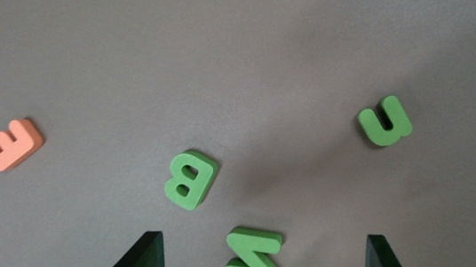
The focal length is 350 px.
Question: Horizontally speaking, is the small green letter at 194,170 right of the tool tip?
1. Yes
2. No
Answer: 2

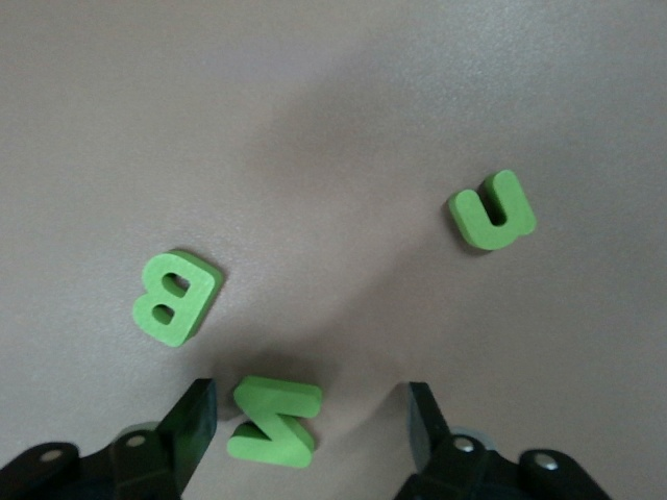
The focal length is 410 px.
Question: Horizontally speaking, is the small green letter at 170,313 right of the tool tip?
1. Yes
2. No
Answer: 2

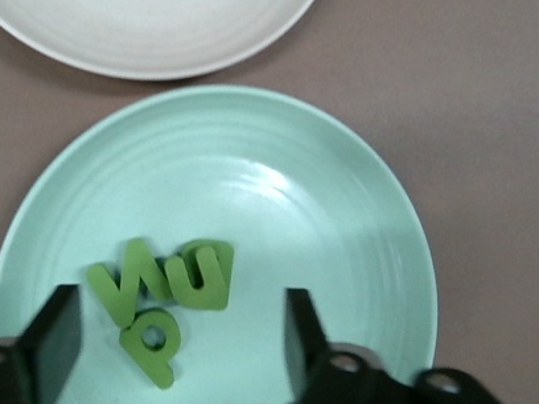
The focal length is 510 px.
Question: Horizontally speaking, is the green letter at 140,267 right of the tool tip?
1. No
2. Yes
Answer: 1

